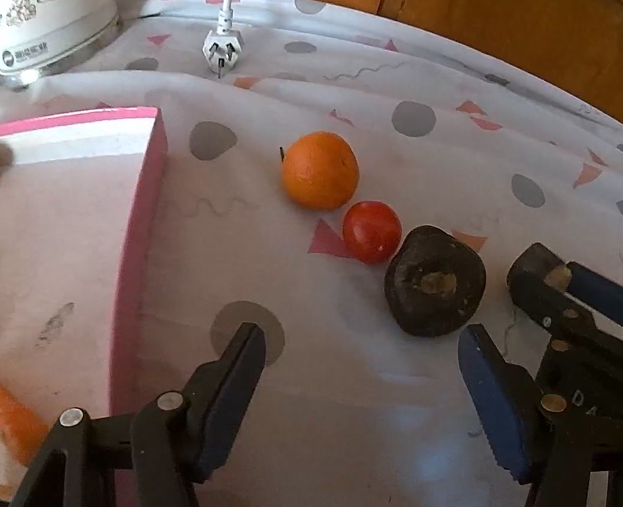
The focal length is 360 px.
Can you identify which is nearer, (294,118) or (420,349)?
(420,349)

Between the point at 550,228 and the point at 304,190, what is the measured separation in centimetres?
17.7

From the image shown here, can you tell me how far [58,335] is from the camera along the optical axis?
0.418 feet

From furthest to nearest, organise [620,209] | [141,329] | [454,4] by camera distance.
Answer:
[454,4] → [620,209] → [141,329]

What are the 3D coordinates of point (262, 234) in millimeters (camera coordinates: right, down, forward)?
(-24, -9, 173)

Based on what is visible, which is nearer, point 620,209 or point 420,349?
point 420,349

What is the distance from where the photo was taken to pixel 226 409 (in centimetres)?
7.9

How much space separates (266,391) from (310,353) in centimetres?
2.5

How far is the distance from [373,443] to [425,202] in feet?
0.459

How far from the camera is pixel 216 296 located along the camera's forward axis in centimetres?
15.2

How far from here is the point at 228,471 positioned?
0.374 feet

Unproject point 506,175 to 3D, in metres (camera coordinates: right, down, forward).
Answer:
(0.141, -0.057, 0.232)

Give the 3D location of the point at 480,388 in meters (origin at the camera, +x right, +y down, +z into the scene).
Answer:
(0.044, 0.037, 0.085)

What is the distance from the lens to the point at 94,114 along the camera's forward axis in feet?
0.555

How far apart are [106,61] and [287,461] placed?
0.323 meters

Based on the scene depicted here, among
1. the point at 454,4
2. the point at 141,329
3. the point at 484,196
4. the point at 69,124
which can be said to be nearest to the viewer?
the point at 141,329

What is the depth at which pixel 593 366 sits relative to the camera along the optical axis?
9.0 cm

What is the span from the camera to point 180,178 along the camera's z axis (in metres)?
0.185

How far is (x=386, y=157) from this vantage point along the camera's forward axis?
0.723ft

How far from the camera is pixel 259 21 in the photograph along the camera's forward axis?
0.303 metres

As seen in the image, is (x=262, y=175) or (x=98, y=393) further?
(x=262, y=175)

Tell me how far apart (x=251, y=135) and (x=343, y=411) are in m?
0.158

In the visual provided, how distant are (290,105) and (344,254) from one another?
0.110 meters
